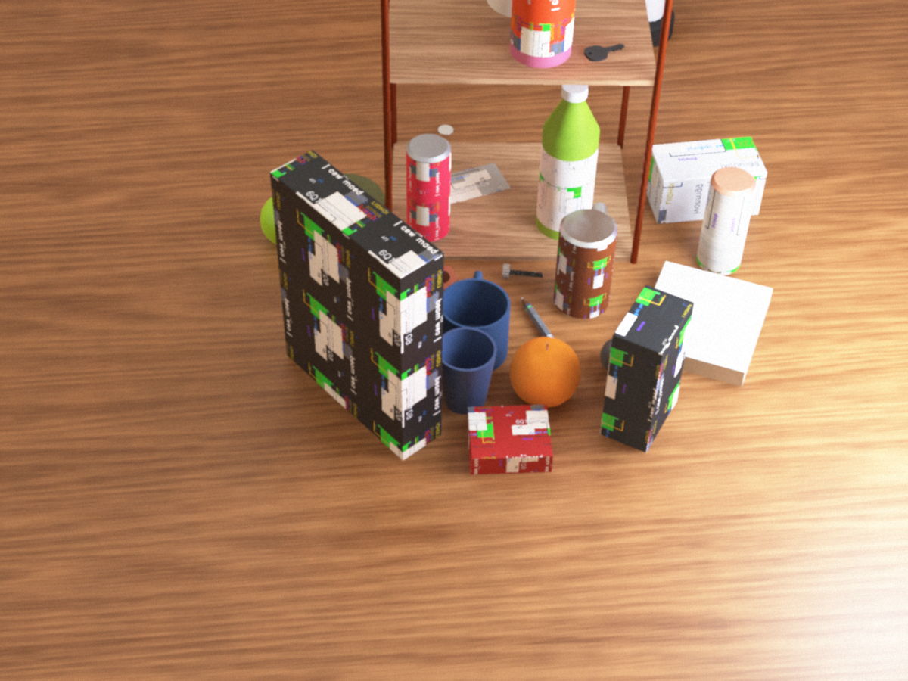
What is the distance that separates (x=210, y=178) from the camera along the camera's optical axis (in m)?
1.99

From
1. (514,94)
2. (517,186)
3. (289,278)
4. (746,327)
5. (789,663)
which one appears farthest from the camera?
(514,94)

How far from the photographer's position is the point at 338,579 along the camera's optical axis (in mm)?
1561

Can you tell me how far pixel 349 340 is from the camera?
162.5 cm

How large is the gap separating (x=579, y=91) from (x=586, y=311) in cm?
25.3

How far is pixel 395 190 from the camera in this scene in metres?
1.97

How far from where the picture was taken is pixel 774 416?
1721mm

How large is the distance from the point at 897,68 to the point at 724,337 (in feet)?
2.09

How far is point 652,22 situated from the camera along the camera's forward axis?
2182 mm

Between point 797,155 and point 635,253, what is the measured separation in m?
0.32

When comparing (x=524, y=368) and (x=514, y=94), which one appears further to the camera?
(x=514, y=94)

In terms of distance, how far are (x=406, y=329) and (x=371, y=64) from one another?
73.8 centimetres

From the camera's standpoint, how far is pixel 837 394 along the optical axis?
1745 millimetres

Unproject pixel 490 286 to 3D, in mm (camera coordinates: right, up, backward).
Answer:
(42, 61, -1756)

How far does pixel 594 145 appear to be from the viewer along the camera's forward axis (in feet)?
5.95

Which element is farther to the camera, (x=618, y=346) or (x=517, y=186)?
(x=517, y=186)

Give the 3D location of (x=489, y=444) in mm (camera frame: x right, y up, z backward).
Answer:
(38, -111, -1650)
